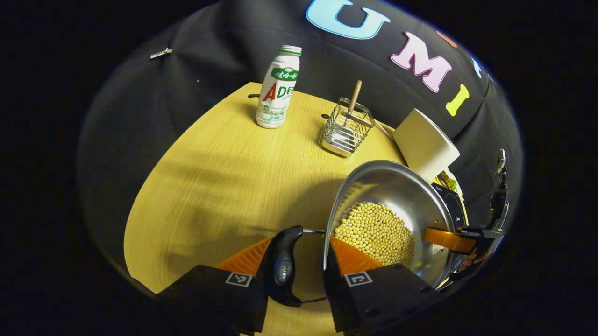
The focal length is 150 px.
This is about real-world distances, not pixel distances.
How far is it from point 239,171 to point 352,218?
18.1 cm

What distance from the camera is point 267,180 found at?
212 millimetres

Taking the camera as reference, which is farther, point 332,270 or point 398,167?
point 398,167

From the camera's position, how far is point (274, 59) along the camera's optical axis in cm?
18.5

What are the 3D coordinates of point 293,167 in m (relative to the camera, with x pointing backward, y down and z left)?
(-0.246, -0.006, 0.008)

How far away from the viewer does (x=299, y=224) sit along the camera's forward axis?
0.600 feet

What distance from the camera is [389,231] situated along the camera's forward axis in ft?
0.631

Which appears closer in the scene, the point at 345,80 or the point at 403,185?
the point at 403,185

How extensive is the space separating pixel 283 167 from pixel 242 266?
0.592 ft

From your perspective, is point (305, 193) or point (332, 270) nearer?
point (332, 270)

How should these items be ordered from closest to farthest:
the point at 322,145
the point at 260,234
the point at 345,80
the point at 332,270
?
the point at 332,270 → the point at 260,234 → the point at 322,145 → the point at 345,80

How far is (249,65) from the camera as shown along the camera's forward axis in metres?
0.413

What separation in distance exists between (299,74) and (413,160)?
1.798 feet

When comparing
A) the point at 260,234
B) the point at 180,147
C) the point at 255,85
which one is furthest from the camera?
the point at 255,85

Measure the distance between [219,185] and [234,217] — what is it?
2.16 inches

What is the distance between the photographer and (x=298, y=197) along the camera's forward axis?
0.211 metres

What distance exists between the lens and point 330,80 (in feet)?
1.677

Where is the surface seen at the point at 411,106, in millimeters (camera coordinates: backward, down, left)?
(-543, -385, -597)

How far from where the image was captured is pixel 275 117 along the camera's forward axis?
0.896ft

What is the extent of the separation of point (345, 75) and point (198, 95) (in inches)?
25.24

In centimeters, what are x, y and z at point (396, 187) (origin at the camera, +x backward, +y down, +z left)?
(-21.0, 3.2, -16.5)

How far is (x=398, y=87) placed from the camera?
0.477 meters

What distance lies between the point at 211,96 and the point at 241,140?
0.483 m
